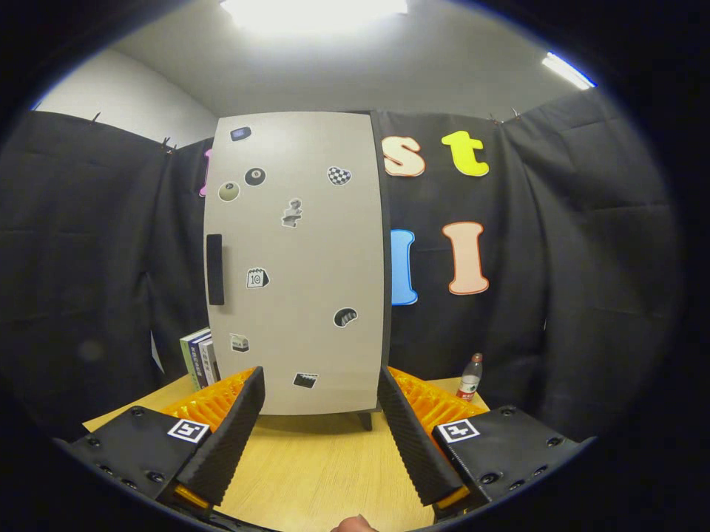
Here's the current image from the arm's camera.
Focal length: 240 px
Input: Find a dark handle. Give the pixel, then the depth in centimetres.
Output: x=215, y=269, 36.7 cm
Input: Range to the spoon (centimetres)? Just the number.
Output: No spoon visible
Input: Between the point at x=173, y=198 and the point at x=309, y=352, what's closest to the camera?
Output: point at x=309, y=352
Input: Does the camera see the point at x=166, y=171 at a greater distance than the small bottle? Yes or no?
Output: Yes
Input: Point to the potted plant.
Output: No potted plant in view
